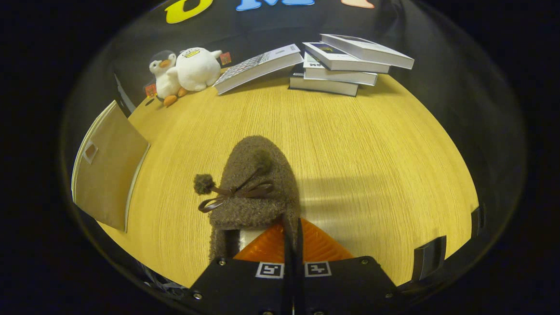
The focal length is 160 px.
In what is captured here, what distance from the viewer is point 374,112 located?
26.5cm

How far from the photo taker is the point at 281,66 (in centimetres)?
30.2

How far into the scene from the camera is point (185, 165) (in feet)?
0.84

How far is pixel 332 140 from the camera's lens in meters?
0.24

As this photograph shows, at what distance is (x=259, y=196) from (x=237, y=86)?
366 mm

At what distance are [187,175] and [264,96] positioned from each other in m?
0.24

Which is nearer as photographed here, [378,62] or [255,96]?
[378,62]

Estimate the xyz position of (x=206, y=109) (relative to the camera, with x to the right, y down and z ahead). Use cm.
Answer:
(-18.2, -13.5, 34.3)

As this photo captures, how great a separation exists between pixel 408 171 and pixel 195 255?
0.36m

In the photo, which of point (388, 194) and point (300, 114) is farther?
point (300, 114)

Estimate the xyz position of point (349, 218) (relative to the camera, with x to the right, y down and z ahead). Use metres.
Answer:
(0.084, 0.087, 0.168)

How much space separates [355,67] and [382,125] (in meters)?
0.14

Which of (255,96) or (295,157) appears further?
(255,96)

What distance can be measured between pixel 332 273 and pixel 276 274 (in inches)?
1.17

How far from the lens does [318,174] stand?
21.1cm

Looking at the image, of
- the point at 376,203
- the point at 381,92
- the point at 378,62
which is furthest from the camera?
the point at 381,92

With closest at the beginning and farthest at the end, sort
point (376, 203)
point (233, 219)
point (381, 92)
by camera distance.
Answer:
1. point (233, 219)
2. point (376, 203)
3. point (381, 92)

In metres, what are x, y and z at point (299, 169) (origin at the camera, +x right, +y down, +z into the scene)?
(0.027, 0.020, 0.220)

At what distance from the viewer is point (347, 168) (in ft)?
0.69

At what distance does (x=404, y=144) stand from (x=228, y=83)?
422mm

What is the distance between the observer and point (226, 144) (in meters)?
0.27

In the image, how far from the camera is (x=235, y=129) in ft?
0.93

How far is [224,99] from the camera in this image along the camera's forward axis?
1.154 ft
